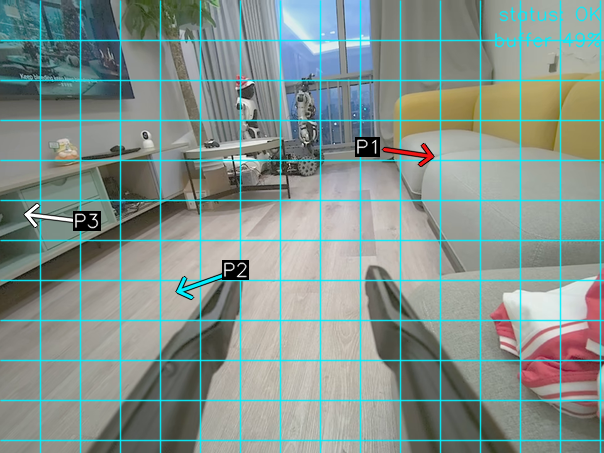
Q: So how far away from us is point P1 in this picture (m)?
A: 1.69 metres
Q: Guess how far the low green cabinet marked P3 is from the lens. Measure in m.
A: 1.38 metres
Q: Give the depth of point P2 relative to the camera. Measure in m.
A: 1.30 metres
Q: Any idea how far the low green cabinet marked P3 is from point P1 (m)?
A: 1.97 metres
